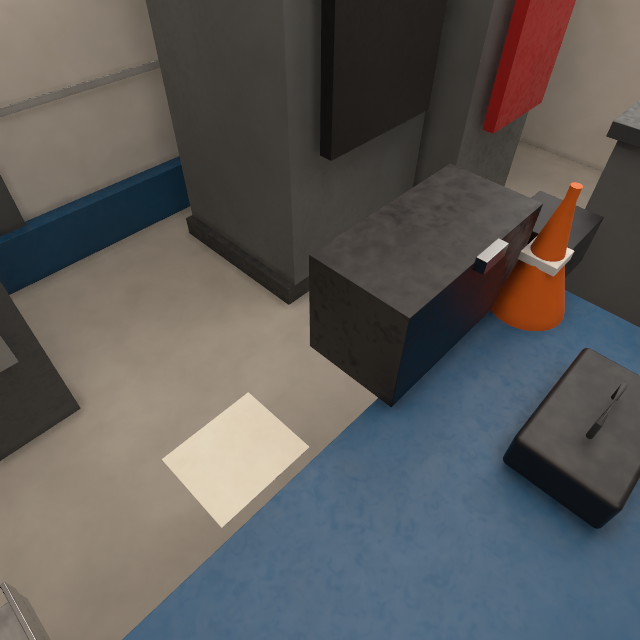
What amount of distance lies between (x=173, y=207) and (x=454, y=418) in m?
2.666

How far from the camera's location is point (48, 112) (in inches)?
100.34

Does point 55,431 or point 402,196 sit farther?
point 55,431

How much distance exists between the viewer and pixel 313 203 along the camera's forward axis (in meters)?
2.442

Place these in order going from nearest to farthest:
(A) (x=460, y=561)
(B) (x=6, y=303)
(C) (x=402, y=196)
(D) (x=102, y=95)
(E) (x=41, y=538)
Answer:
(A) (x=460, y=561) < (C) (x=402, y=196) < (B) (x=6, y=303) < (E) (x=41, y=538) < (D) (x=102, y=95)

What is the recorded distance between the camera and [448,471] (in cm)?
115.6

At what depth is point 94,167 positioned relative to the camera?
113.42 inches

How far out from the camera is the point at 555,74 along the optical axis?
11.996 ft

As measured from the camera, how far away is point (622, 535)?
1.059 metres

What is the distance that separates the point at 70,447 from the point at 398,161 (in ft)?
7.359

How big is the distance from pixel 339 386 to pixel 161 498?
931 millimetres

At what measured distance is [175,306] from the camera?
275.2cm

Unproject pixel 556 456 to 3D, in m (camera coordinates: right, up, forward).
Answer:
(0.509, -0.294, 1.054)

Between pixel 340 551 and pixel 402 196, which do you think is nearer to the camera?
pixel 340 551

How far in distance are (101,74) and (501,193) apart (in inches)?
91.82

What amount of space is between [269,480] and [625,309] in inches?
58.16

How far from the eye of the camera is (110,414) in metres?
2.270

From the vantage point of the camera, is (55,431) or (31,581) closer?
(31,581)

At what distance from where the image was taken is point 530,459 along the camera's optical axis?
108.5 cm

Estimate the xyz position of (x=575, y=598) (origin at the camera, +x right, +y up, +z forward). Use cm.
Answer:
(50.9, -55.5, 97.4)

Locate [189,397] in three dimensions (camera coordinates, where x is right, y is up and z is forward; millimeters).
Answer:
(-624, -370, 2338)

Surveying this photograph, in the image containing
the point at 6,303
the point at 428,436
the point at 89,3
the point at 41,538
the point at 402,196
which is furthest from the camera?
the point at 89,3

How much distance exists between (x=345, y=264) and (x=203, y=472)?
1.928 ft
